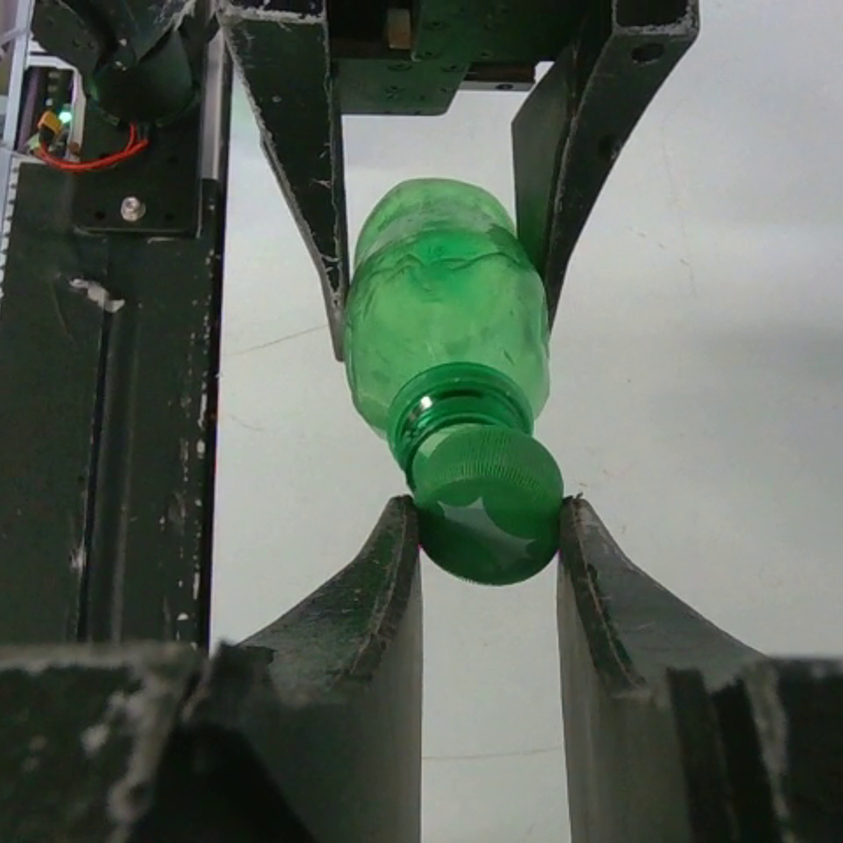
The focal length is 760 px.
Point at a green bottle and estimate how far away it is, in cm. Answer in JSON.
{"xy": [446, 311], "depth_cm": 17.6}
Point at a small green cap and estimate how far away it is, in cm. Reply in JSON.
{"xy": [489, 482], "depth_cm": 13.3}
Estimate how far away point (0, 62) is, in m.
0.479
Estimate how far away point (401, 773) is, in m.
0.096
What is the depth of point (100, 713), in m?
0.034
